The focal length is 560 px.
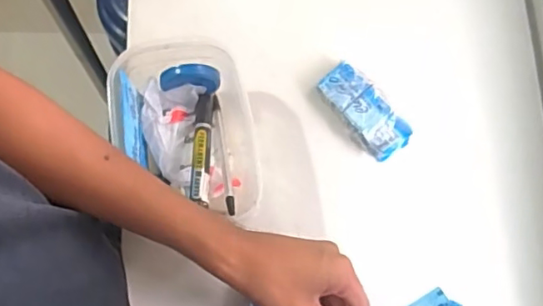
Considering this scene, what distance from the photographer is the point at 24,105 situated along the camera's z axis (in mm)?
377

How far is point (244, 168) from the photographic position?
0.535 metres

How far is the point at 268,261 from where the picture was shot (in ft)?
1.363

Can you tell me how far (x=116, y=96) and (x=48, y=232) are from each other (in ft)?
0.512

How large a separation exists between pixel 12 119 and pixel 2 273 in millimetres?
114

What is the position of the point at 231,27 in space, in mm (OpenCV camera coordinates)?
(-42, -129, 584)

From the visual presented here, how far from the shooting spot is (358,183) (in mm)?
546

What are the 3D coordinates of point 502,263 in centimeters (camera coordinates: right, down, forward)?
(21.6, 10.3, 53.5)

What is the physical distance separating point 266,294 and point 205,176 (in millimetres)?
119

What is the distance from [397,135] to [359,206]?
0.076 metres

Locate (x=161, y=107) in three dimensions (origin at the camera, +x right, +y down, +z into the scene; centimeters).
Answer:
(-10.3, -4.3, 52.8)

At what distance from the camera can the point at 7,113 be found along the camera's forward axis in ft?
1.214

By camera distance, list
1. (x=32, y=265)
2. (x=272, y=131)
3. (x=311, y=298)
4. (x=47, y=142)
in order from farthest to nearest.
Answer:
(x=272, y=131) → (x=311, y=298) → (x=47, y=142) → (x=32, y=265)

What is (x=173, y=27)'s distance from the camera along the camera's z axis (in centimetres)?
58.0

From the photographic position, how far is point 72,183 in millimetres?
384

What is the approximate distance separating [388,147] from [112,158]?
0.268 m

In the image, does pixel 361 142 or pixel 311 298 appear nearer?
pixel 311 298

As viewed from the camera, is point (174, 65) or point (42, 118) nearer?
point (42, 118)

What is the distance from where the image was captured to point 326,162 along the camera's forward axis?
1.809 feet

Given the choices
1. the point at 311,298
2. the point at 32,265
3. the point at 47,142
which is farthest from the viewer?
the point at 311,298

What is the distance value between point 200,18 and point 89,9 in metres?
0.831

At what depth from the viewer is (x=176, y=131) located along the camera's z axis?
1.724ft

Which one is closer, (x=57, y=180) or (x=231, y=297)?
(x=57, y=180)
